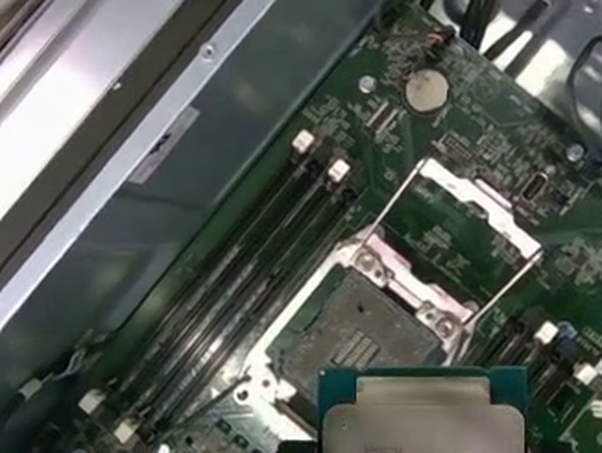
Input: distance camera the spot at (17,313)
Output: Measured from the camera, the spot at (17,313) is 202 millimeters away.
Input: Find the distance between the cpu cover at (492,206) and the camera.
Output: The distance from the camera to the cpu cover at (492,206) is 328 millimeters.
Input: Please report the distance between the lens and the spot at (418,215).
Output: The camera depth at the spot at (418,215) is 333 millimeters.
